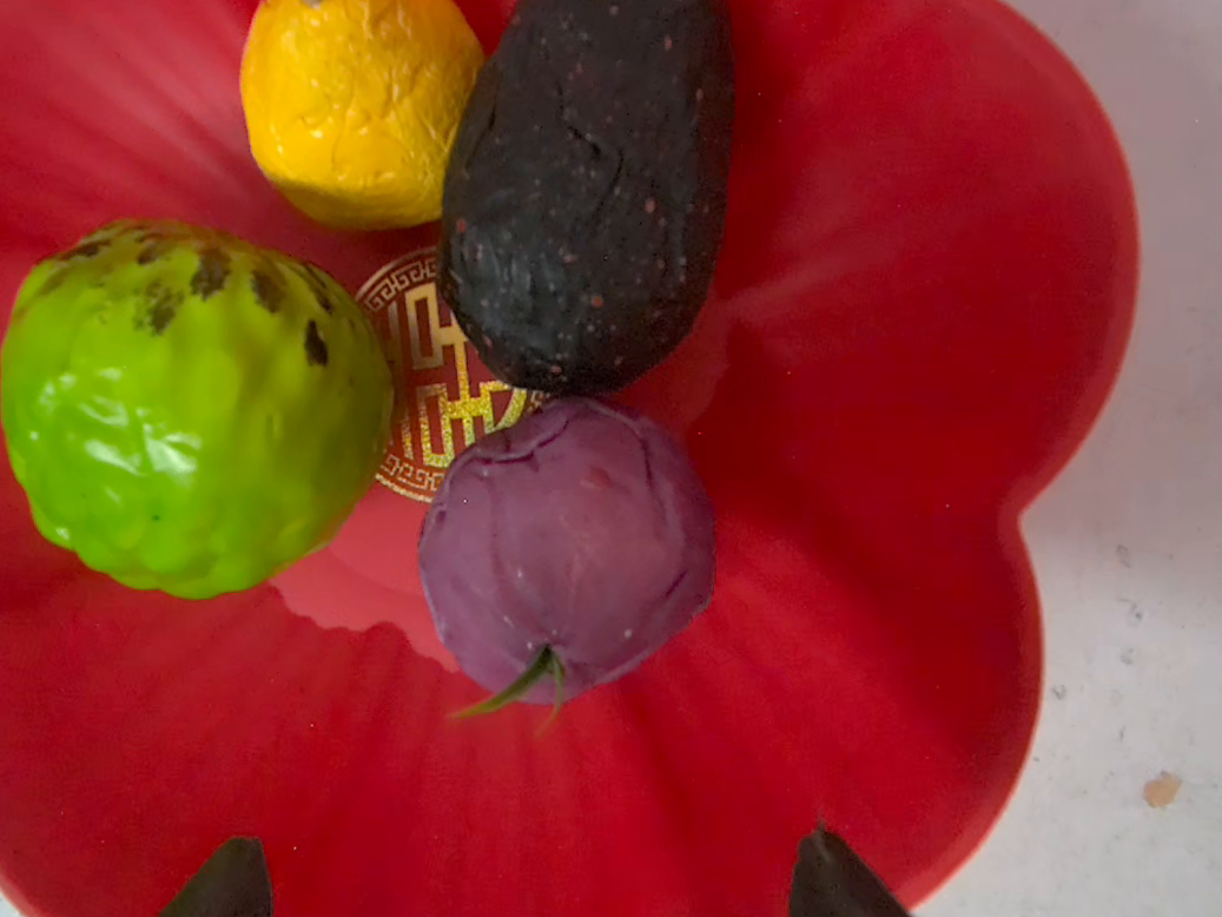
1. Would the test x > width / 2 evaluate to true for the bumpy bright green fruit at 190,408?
no
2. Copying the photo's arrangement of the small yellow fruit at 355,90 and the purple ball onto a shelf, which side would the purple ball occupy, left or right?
right
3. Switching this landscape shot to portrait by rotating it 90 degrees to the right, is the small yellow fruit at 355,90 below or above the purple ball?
above
